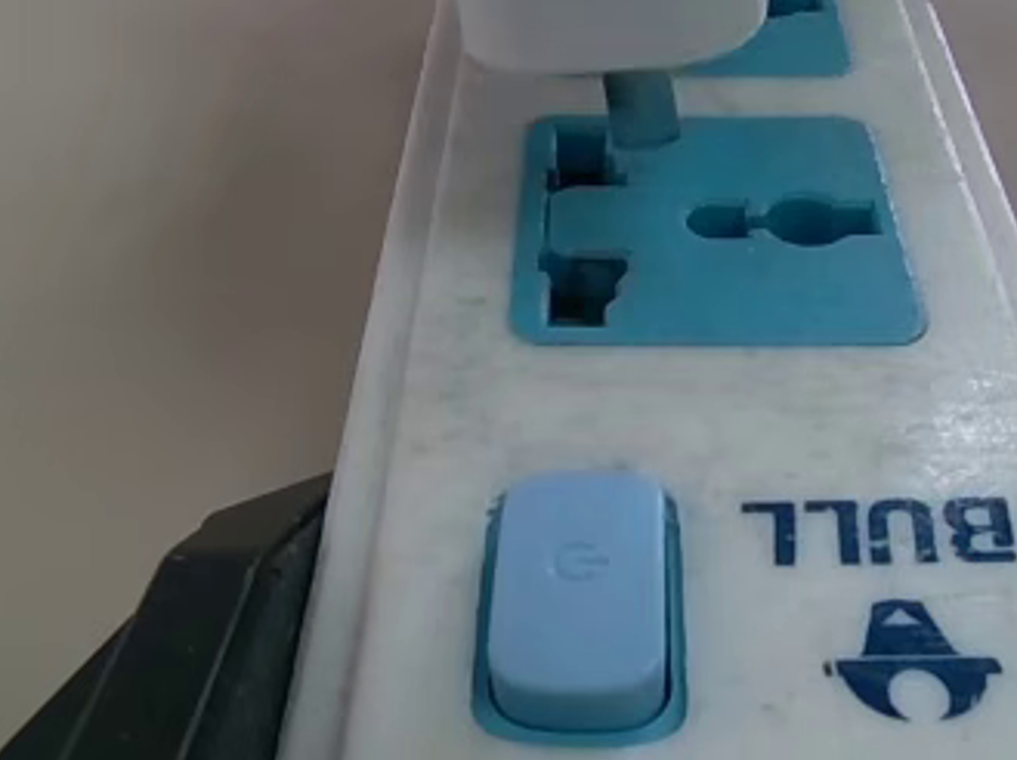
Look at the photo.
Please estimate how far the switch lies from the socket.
Somewhere around 5 centimetres.
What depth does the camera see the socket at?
It's 11 centimetres away.
